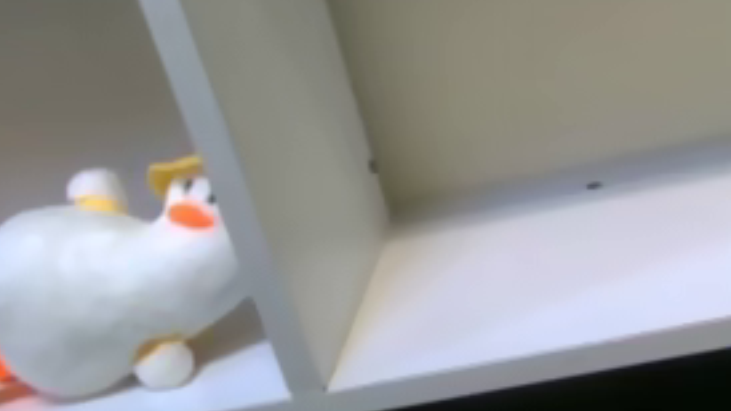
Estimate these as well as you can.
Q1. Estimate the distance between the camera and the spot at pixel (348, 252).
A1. 39.2 cm

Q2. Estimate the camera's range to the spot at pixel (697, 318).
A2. 29.1 cm

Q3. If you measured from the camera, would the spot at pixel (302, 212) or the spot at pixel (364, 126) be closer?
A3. the spot at pixel (302, 212)

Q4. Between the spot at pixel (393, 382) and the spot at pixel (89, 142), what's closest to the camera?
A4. the spot at pixel (393, 382)

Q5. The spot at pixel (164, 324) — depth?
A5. 36.4 cm

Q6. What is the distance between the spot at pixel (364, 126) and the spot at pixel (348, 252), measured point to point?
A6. 10.7 cm

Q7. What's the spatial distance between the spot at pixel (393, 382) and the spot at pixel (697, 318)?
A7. 11.2 cm

